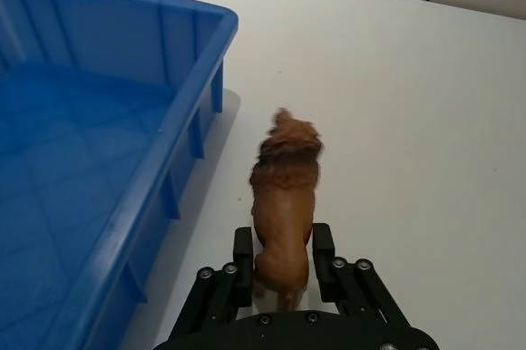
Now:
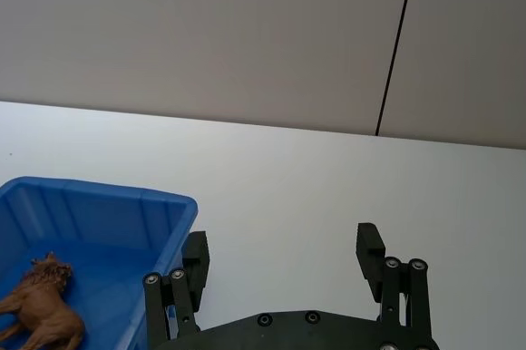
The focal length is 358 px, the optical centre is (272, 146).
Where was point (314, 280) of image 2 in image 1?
[369, 136]
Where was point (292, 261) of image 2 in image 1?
[341, 115]
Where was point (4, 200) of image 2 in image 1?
out of view
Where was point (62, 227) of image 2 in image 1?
[49, 45]
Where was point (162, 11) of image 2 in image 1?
out of view
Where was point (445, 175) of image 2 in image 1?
[510, 48]
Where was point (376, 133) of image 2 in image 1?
out of view
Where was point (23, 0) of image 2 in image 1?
out of view
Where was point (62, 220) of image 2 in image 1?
[49, 35]
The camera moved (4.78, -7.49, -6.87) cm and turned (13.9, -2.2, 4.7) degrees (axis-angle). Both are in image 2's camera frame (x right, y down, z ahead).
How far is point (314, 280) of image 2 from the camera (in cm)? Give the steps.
Same point in image 1: (369, 136)
Lens distortion: small
Corrected for the turn = (369, 136) rotated by (-13.9, 2.2, -4.7) degrees = (389, 215)
Disparity in x = 389 − 314 = 75 px
Pixels from centre = 389 − 272 = 117 px
Depth = (focal length × move right − pixels from centre × move ahead) ÷ disparity = (358 × 4.78 − 117 × (-6.87)) ÷ 75 = (1711.24 − (-803.79)) ÷ 75 = 2515.03 ÷ 75 = 33.5 cm
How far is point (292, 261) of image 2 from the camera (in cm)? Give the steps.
Same point in image 1: (341, 115)
Lens distortion: small
Corrected for the turn = (341, 115) rotated by (-13.9, 2.2, -4.7) degrees = (357, 196)
Disparity in x = 357 − 292 = 65 px
Pixels from centre = 357 − 272 = 85 px
Depth = (focal length × move right − pixels from centre × move ahead) ÷ disparity = (358 × 4.78 − 85 × (-6.87)) ÷ 65 = (1711.24 − (-583.95)) ÷ 65 = 2295.19 ÷ 65 = 35.3 cm
